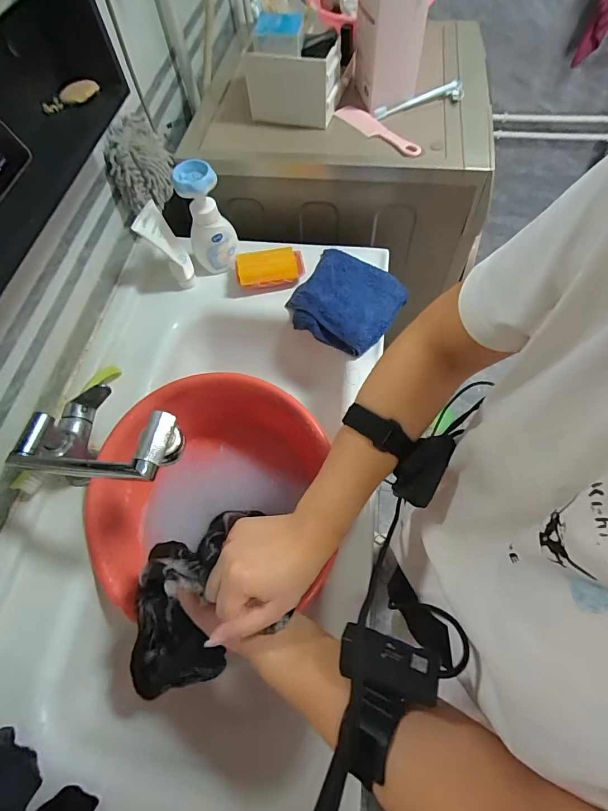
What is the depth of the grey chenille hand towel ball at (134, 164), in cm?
69.4
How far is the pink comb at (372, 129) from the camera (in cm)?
75.3
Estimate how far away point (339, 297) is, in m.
0.69
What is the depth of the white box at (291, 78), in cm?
73.7
